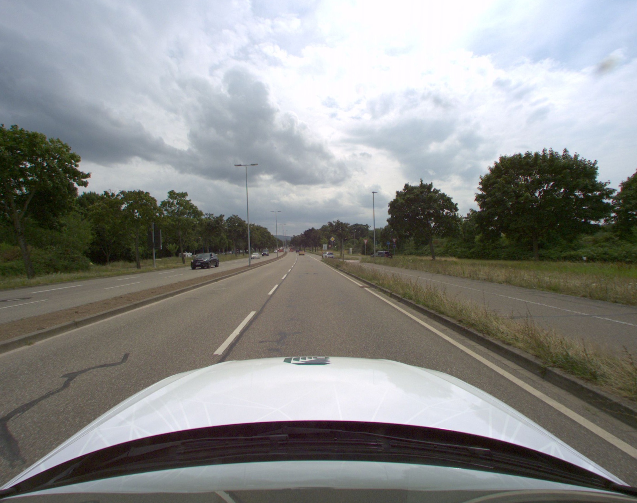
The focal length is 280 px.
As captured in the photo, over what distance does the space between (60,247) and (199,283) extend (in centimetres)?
2749

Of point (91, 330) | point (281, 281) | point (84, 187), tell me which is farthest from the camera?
point (84, 187)

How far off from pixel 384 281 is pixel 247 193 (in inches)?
814

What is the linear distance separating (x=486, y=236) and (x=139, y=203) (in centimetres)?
3933

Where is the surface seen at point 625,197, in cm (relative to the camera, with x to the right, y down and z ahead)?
(2822, -492, 2760)

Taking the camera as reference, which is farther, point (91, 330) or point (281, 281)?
point (281, 281)

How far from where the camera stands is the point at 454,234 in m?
39.2

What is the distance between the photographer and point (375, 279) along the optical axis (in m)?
12.9

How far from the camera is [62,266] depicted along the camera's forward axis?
26583 millimetres

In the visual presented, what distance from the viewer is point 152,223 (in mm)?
30848

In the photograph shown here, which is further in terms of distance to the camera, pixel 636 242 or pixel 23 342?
pixel 636 242

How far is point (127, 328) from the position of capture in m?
5.48

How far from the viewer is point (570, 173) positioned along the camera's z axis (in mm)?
27773

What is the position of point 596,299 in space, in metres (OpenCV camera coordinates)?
(6.64, 1.12, 7.13)

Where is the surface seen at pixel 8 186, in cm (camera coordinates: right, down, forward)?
(-2007, -417, 1700)

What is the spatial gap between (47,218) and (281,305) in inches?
905

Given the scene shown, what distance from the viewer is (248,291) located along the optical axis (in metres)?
10.9

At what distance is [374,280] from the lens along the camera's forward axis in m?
12.7

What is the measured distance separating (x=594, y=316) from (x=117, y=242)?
6906cm

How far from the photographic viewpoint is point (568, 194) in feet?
92.7

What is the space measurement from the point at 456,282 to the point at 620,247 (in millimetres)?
60164

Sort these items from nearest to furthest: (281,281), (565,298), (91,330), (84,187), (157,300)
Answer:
(91,330) < (565,298) < (157,300) < (281,281) < (84,187)
